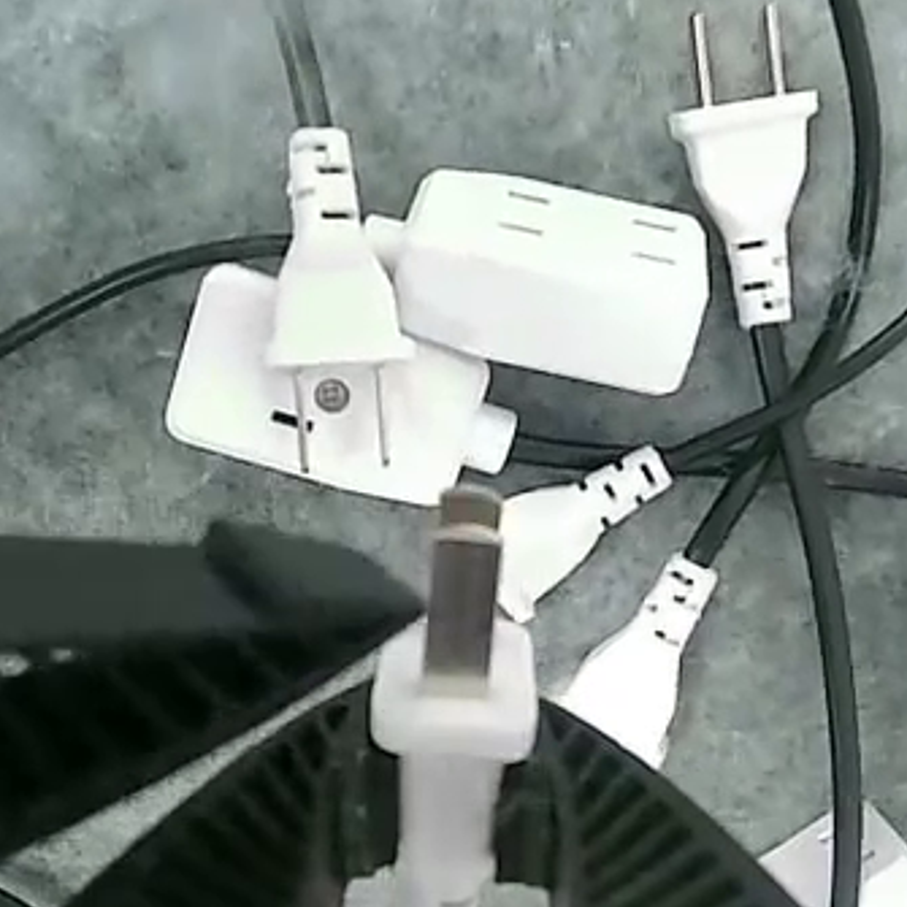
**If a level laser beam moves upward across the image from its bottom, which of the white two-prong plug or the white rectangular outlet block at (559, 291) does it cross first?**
the white two-prong plug

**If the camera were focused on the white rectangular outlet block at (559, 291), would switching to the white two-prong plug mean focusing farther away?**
no

